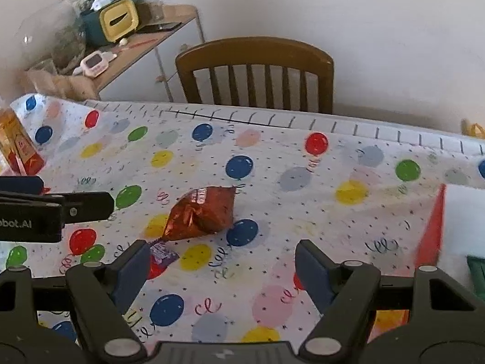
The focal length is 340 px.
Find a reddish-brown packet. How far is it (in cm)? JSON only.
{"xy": [205, 211], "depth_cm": 41.1}
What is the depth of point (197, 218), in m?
0.417
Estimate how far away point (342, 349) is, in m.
0.055
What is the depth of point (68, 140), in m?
0.711
